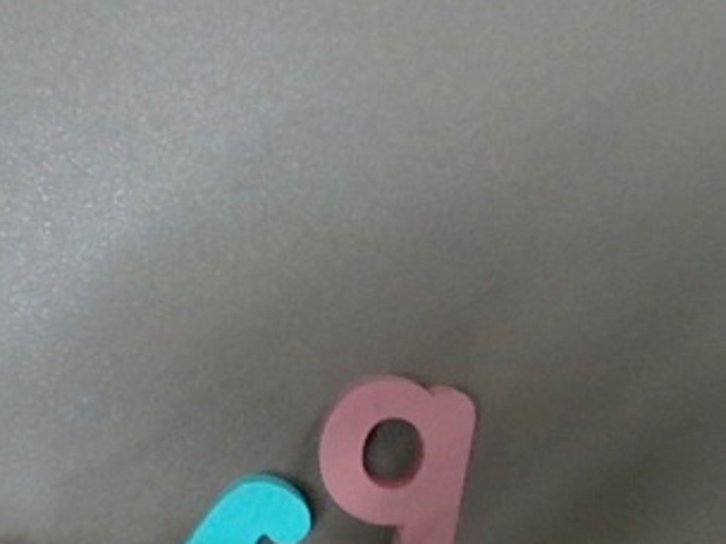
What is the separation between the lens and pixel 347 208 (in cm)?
16.6

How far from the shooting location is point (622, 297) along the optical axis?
0.562 ft

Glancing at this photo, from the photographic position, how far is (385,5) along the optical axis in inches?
6.55

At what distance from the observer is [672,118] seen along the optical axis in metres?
0.172

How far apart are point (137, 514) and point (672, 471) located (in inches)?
3.73

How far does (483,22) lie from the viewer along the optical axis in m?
0.169

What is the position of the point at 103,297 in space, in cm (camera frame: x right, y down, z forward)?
(-4.6, 0.4, 16.1)

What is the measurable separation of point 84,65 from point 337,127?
1.84 inches

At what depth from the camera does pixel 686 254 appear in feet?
0.566

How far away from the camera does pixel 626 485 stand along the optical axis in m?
0.172

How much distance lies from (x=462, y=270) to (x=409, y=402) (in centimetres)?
2.6

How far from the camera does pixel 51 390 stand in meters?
0.160

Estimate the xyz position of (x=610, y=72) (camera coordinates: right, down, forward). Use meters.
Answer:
(0.043, -0.036, 0.171)

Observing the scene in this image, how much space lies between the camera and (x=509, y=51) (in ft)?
0.555

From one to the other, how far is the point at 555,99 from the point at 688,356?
0.051 metres

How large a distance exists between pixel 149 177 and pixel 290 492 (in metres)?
0.060

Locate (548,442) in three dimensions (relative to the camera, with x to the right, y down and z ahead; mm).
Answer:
(32, 30, 170)

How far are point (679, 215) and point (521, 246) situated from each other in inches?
1.12
